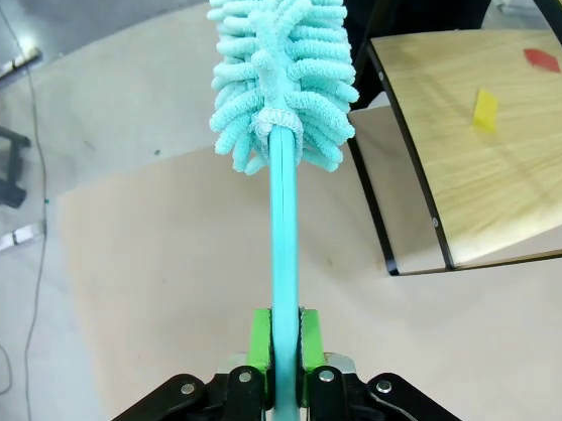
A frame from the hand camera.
[request] Any idea how far the duster at [282, 69] is from the surface at [357, 284]? Answer in centimetres.
[reply] 31.3 centimetres.
[request] Any idea how far the surface at [397, 92] is from the surface at [43, 334]? Answer in centimetres.
[reply] 153.4 centimetres.
[request] Any idea how far the surface at [141, 416] is from the surface at [477, 61]? Answer in centimetres.
[reply] 35.2 centimetres.
[request] Any idea how far the surface at [173, 78] is from the surface at [153, 145]? Answer in centimetres.
[reply] 32.8 centimetres.
[request] depth check: the surface at [141, 416] beyond the duster at [282, 69]? Write 1 for yes and 0 for no.
[reply] 0
[request] For the surface at [43, 334] and the surface at [477, 61], which is farther from the camera?
[reply] The surface at [43, 334].
[request] How far back from the lens is the surface at [397, 92]? Answer in centimetres.
[reply] 27.5 centimetres.
